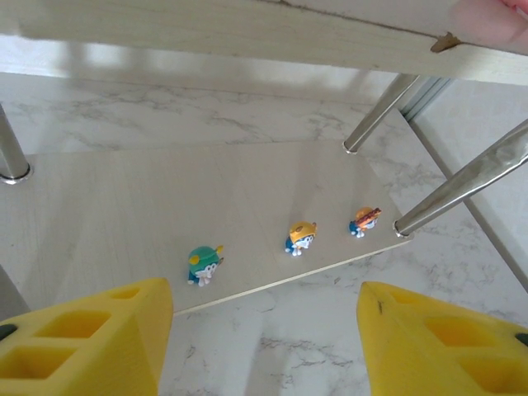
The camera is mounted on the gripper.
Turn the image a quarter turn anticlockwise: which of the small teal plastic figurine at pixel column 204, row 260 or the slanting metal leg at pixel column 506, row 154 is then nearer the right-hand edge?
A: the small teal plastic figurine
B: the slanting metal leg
A
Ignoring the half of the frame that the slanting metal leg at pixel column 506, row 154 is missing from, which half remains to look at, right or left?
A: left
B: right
B
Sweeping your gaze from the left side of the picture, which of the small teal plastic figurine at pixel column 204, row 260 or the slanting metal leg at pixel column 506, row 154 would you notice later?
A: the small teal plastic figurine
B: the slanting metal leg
B
